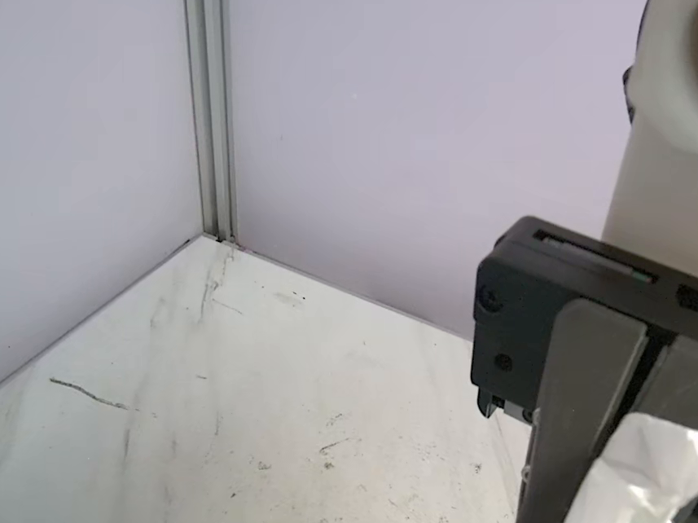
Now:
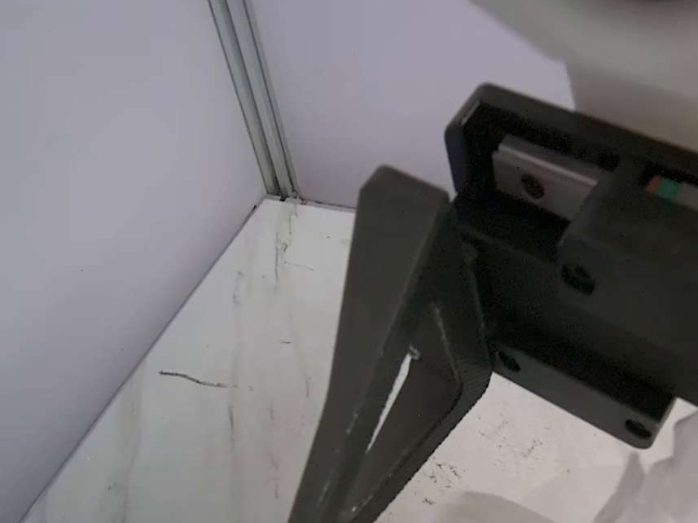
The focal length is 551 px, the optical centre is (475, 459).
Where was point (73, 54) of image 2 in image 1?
[39, 50]
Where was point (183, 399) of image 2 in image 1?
[73, 412]
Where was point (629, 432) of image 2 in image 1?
moved
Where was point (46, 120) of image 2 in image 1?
out of view
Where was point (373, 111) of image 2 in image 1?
[329, 186]
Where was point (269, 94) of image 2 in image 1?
[228, 142]
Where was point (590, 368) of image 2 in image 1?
moved
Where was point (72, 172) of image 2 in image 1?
[5, 157]
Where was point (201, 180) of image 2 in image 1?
[140, 201]
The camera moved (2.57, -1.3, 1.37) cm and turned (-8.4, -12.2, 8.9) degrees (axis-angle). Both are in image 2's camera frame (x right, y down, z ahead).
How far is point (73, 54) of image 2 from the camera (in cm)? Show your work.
Same point in image 1: (39, 50)
Lens distortion: small, but non-square pixels can throw off triangulation
Estimated depth ≈ 43.6 cm
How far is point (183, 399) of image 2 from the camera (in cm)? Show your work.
Same point in image 1: (73, 412)
Lens distortion: small
Corrected for the turn = (73, 412) rotated by (8.4, 12.2, -8.9) degrees = (218, 388)
Shift in x = 218 - 183 = 35 px
Pixels from centre = 218 - 475 = -257 px
Depth = (focal length · move right - pixels from centre · move ahead) / shift = (551 · 2.57 - (-257) · 1.37) / 35 = (1416.07 - (-352.09)) / 35 = 1768.16 / 35 = 50.5 cm
